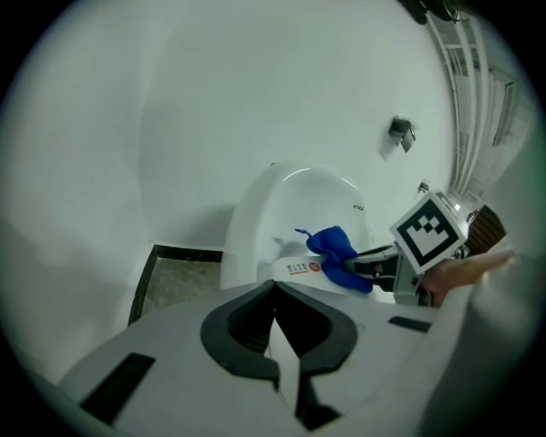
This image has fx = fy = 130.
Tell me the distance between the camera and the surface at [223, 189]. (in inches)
18.4 inches.
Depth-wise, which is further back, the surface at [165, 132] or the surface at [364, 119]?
The surface at [364, 119].
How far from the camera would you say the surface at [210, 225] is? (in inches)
21.1 inches.
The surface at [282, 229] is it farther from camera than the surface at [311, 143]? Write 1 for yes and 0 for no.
0
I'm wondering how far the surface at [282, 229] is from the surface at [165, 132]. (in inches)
18.2 inches.
